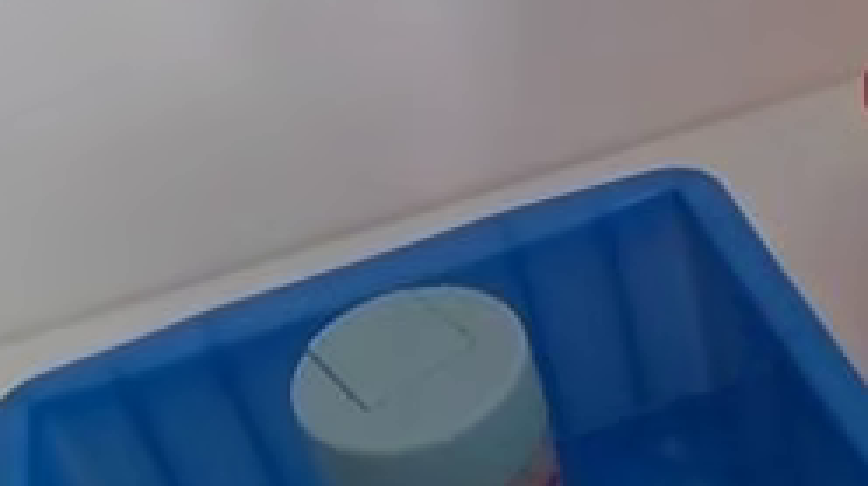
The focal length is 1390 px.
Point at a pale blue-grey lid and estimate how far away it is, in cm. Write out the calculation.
Location: (418, 400)
Endpoints: (308, 440), (533, 365)
Span in the image = √((533 - 308)² + (440 - 365)²) = 237 px
Physical span ≈ 4.5 cm
Distance from the camera = focal length · physical span / span in the image = 1390 · 4.5 / 237 = 26.4 cm
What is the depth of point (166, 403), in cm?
30.9
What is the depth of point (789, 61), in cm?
48.0
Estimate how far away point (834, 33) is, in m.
0.48
